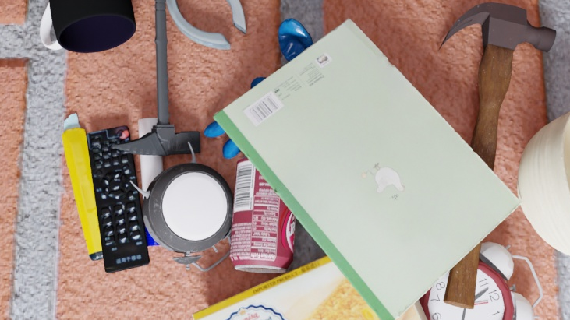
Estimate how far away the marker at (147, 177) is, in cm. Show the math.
Opposite edges: (149, 118), (153, 245)
True span parallel to the image plane ≈ 13.5 cm
Span in the image = √((153 - 149)² + (245 - 118)²) = 127 px
Focal length ≈ 720 px
Depth = focal length × true span / span in the image = 720 × 13.5 / 127 = 76.5 cm
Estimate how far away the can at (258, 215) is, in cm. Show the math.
Opposite edges: (249, 160), (239, 270)
True span parallel to the image plane ≈ 11.2 cm
Span in the image = √((249 - 239)² + (270 - 160)²) = 110 px
Depth = focal length × true span / span in the image = 720 × 11.2 / 110 = 73.3 cm
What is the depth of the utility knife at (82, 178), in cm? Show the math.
Opposite edges: (70, 114), (95, 260)
True span parallel to the image plane ≈ 15.8 cm
Span in the image = √((95 - 70)² + (260 - 114)²) = 148 px
Depth = focal length × true span / span in the image = 720 × 15.8 / 148 = 76.9 cm
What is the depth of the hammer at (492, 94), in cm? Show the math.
Opposite edges: (529, 22), (444, 301)
True span parallel to the image plane ≈ 29.6 cm
Span in the image = √((529 - 444)² + (301 - 22)²) = 292 px
Depth = focal length × true span / span in the image = 720 × 29.6 / 292 = 73.0 cm
